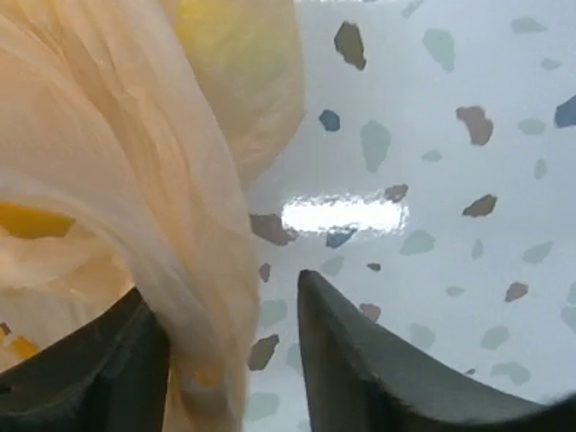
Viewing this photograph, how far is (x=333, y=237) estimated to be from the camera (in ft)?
0.833

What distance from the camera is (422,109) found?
9.61 inches

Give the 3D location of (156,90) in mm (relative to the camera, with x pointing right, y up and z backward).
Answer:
(-35, 33, -150)

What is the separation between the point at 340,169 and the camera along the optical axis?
247mm

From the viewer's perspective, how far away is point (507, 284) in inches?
10.56

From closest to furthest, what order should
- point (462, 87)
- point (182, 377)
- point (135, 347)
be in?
point (135, 347) → point (182, 377) → point (462, 87)

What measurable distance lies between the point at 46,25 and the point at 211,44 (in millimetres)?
77

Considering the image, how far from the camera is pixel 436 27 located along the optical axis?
0.775 feet

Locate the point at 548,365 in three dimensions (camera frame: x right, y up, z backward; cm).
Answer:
(12.2, -7.1, -28.1)

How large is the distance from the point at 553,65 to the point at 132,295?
0.204 metres

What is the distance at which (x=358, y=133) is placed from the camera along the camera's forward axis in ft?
0.800

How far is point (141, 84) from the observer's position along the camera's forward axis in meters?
0.150

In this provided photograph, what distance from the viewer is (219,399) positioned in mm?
143

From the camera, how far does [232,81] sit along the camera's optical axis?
223mm

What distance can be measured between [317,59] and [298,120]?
0.026 metres

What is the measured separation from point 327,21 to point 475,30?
0.060 meters

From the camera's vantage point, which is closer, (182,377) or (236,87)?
(182,377)

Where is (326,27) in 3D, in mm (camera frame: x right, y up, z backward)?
(15, 75, -232)

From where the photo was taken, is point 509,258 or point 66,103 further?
point 509,258

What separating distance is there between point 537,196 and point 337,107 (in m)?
0.097

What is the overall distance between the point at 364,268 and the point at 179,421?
0.438ft

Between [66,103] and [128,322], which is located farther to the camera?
[66,103]

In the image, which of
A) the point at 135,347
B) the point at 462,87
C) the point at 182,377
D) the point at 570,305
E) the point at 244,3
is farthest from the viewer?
the point at 570,305
